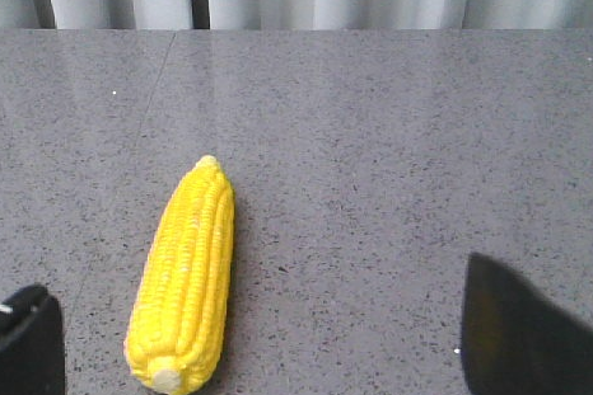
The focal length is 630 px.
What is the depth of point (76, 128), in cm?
53.6
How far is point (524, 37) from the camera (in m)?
0.663
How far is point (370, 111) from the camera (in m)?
0.550
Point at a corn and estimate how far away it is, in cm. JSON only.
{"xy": [174, 337], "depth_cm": 30.1}
